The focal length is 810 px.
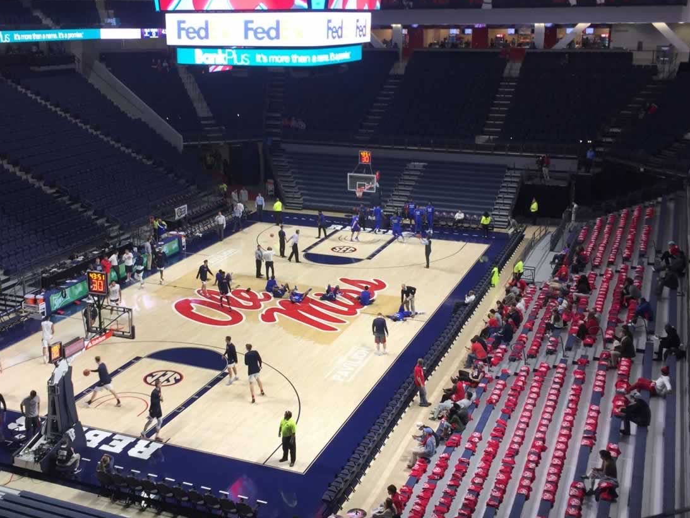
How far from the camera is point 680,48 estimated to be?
3749cm

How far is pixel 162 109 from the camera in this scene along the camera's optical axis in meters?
39.3

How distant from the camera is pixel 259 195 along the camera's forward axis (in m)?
36.0

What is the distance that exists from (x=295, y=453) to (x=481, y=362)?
522 centimetres

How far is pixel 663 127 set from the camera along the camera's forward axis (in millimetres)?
33731

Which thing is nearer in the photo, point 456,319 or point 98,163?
point 456,319

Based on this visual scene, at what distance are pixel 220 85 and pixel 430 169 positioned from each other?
41.7ft

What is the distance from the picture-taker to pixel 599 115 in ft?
122

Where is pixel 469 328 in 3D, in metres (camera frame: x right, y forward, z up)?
(3.44, 22.90, -1.91)

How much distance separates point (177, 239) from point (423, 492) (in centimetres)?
1803

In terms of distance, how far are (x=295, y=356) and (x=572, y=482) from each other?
8.51 meters

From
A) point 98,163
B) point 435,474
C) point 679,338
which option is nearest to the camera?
point 435,474

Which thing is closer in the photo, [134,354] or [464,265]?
[134,354]

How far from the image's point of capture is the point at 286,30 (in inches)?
674

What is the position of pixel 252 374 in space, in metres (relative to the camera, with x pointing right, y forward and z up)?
(-2.01, 17.62, -2.50)

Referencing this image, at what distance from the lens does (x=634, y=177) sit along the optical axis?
33552mm

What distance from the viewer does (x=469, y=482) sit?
14178mm

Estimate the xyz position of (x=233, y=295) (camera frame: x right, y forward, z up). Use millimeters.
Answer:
(-3491, 25175, -1132)

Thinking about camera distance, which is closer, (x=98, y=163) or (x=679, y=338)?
(x=679, y=338)

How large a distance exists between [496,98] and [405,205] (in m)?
9.14

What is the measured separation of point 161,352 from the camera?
2067 centimetres

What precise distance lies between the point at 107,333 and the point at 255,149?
810 inches

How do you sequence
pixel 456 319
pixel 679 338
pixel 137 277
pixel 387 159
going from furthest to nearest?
1. pixel 387 159
2. pixel 137 277
3. pixel 456 319
4. pixel 679 338
